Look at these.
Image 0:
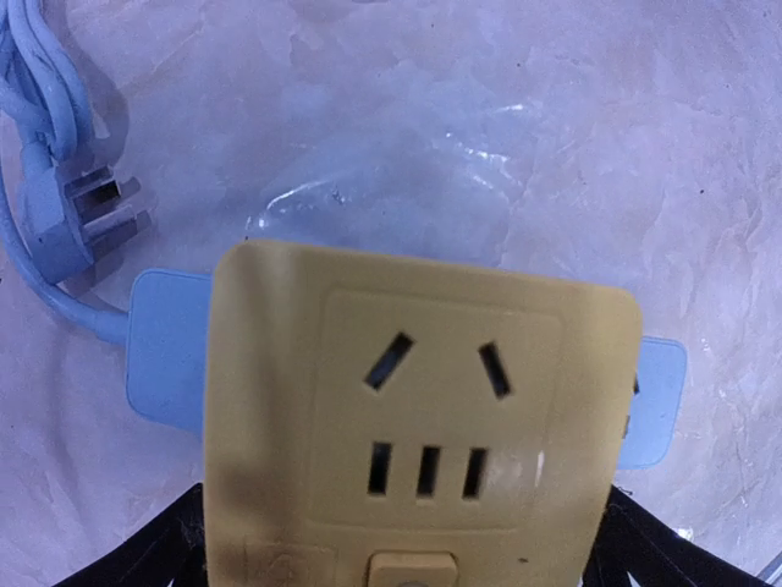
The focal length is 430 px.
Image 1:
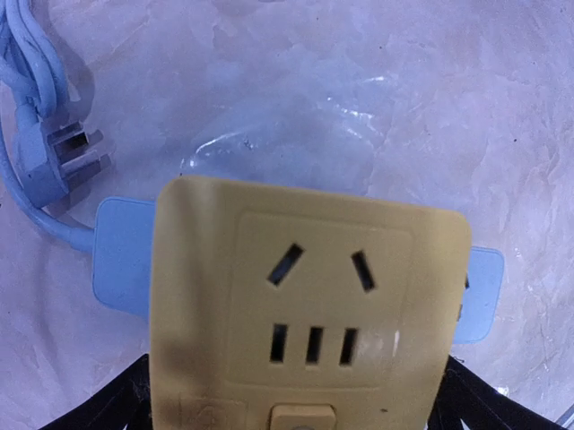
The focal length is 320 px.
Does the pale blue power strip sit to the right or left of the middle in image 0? Left.
